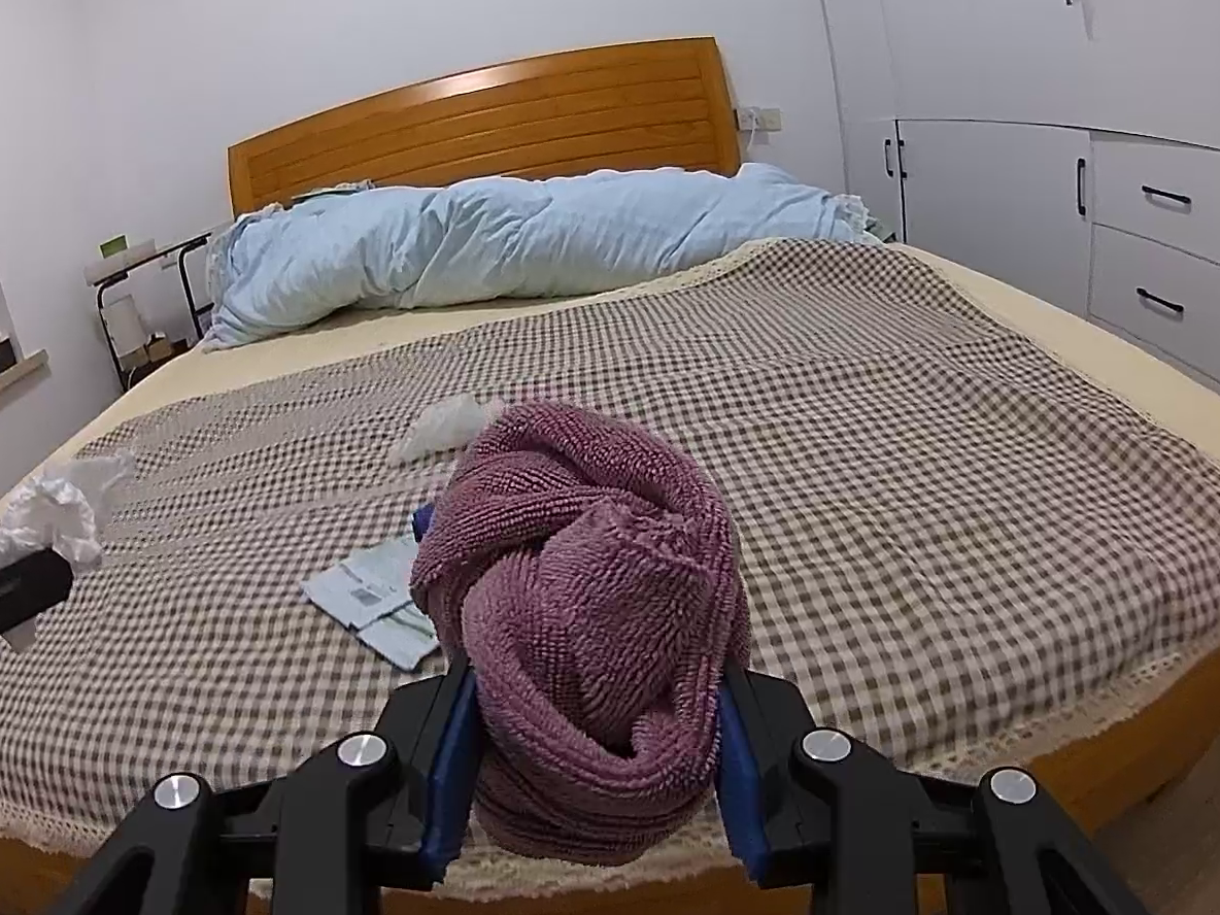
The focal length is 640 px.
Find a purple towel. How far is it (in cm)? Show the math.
Pixel: (579, 548)
Opposite edges: (473, 662), (740, 583)
Size in pixels = sqrt((740 - 473)^2 + (662 - 583)^2) = 278 px
Actual size: about 4.7 cm
Distance = focal length * actual size / size in pixels = 640 * 4.7 / 278 = 10.8 cm
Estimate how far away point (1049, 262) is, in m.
1.127
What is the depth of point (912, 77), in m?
1.436
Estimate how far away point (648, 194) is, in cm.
104.2
